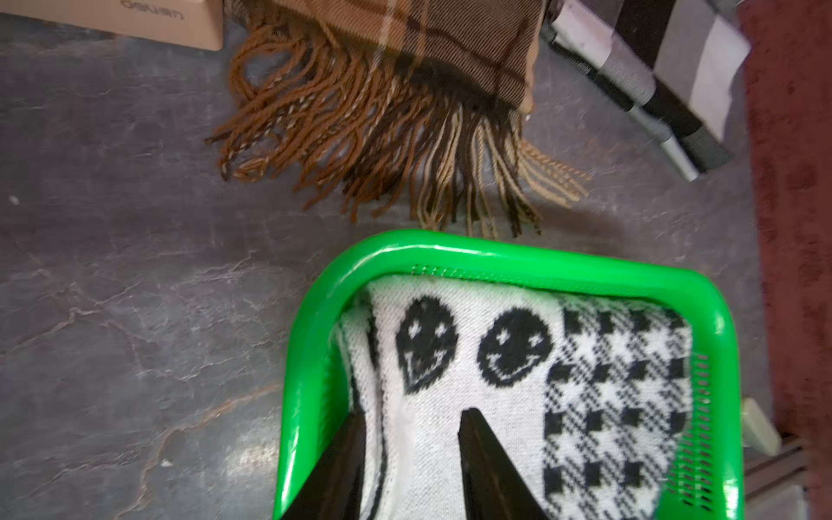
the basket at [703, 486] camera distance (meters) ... 0.259
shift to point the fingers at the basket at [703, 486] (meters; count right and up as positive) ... 0.259, -0.199
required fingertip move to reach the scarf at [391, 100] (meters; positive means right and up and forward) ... -0.020, 0.088, 0.232
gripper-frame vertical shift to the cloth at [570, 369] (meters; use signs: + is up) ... -0.088
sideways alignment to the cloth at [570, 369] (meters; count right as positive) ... 0.123
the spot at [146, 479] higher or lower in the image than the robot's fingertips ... lower
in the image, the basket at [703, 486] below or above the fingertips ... below
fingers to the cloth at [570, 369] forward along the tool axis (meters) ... 0.104
